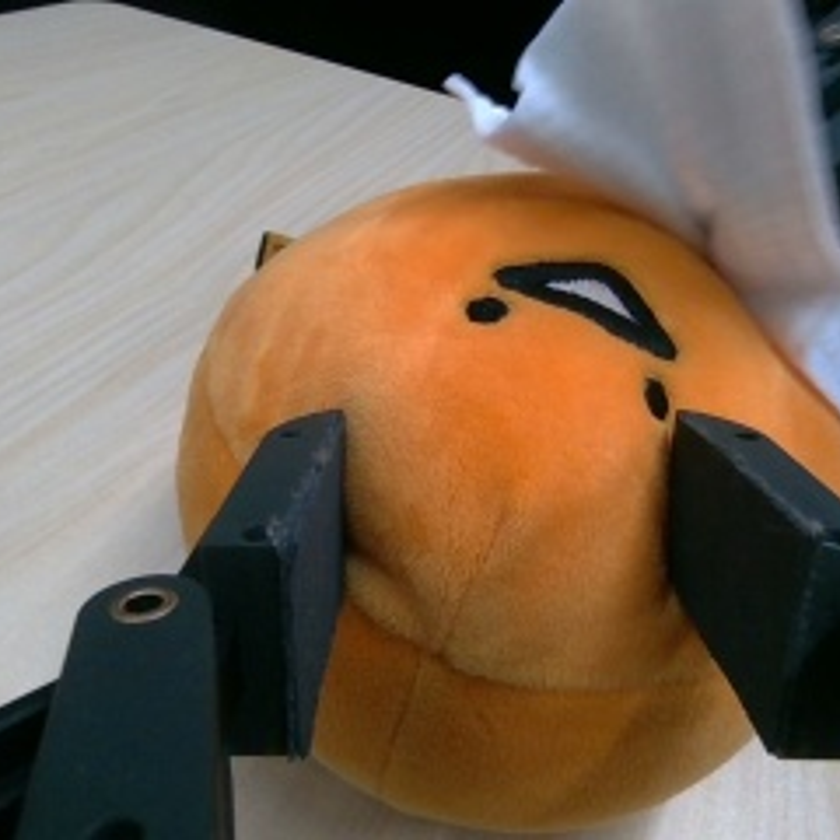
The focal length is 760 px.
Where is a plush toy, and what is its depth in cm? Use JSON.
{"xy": [523, 474], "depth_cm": 9.1}
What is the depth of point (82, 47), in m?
0.451
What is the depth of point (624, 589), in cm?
9.2
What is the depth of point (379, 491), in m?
0.093
